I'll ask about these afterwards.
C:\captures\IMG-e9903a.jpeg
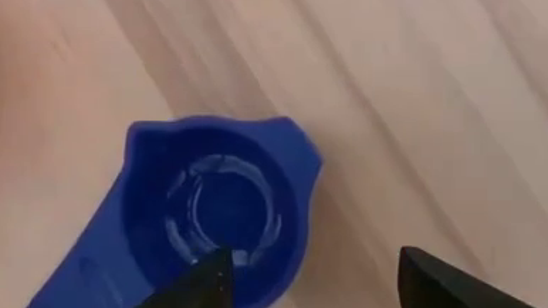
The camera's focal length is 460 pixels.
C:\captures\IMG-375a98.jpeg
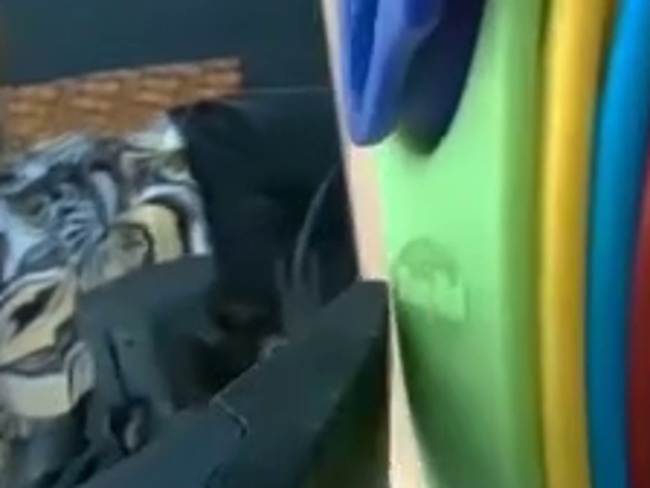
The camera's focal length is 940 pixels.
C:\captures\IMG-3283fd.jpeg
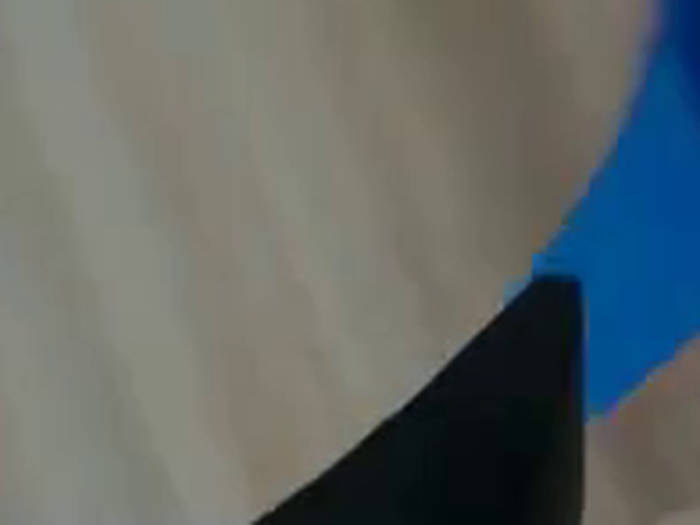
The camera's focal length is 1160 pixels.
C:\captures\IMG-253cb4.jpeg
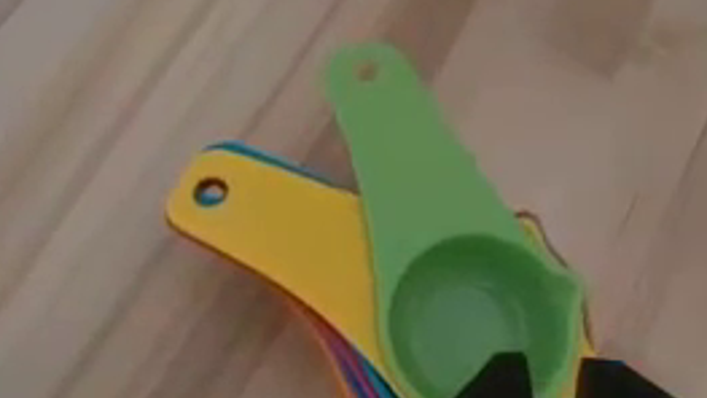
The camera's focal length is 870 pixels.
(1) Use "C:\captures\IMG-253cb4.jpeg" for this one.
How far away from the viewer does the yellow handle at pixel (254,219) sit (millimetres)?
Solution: 270 mm
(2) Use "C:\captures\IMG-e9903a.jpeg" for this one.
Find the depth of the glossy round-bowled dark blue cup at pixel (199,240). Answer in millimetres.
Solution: 139 mm
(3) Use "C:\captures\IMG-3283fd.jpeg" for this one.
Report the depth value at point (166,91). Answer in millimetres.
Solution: 313 mm
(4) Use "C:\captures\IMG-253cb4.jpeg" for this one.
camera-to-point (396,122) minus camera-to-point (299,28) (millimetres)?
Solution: -80 mm
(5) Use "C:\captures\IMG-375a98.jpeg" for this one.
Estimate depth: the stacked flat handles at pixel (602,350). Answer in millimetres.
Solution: 70 mm
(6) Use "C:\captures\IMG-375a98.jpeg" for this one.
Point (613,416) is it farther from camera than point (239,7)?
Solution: No
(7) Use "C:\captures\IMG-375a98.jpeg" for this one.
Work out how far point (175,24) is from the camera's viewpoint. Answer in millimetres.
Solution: 2489 mm
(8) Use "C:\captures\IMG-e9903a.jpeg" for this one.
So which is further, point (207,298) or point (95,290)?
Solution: Point (95,290)
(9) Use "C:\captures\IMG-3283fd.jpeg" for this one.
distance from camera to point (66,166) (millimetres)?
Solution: 328 mm
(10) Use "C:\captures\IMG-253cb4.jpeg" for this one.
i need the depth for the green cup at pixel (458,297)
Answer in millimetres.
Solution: 269 mm
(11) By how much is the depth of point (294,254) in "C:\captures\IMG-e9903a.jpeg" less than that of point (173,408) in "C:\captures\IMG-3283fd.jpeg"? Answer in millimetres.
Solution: 205 mm
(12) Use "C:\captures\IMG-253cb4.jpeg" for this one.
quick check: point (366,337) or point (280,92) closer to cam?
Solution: Point (366,337)
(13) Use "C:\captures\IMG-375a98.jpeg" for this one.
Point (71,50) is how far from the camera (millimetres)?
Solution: 2428 mm
